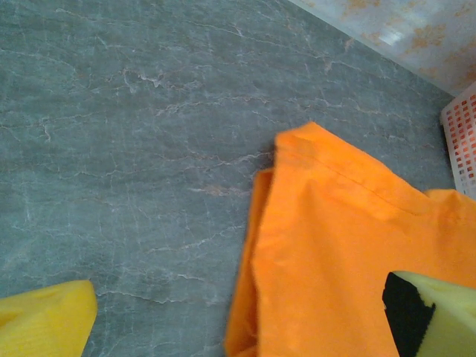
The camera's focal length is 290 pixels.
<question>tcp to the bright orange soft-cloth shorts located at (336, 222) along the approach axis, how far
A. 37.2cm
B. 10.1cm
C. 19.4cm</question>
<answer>C.</answer>
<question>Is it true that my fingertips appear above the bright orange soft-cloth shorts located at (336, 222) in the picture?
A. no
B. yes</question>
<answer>A.</answer>
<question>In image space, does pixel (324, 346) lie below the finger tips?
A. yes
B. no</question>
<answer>A.</answer>
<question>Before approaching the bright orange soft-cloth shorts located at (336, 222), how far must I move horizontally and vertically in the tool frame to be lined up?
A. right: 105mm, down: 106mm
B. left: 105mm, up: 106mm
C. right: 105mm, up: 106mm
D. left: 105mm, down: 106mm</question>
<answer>A.</answer>
